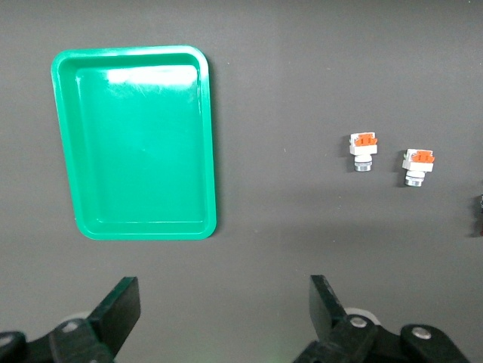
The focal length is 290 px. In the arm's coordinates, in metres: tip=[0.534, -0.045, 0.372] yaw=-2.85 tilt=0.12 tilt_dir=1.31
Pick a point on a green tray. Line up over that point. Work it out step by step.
Green tray: at (133, 105)
Where the gripper would land: (251, 178)
Error right in the picture ≈ -0.207 m
Error up in the picture ≈ 0.133 m
Picture right, in the arm's axes = (cos(yaw), sin(yaw)) = (cos(-2.85), sin(-2.85)) = (-0.958, -0.287)
Picture up, in the arm's axes = (-sin(yaw), cos(yaw)) = (0.287, -0.958)
Move = error right × picture right + error up × picture up = -0.207 × (-0.958, -0.287) + 0.133 × (0.287, -0.958) = (0.236, -0.068) m
Target = tip + move = (0.534, -0.045) + (0.236, -0.068) = (0.770, -0.113) m
Length of the move = √(0.236² + (-0.068)²) = 0.246 m
Already lined up (within 0.02 m)? 0.246 ≥ 0.02, so no
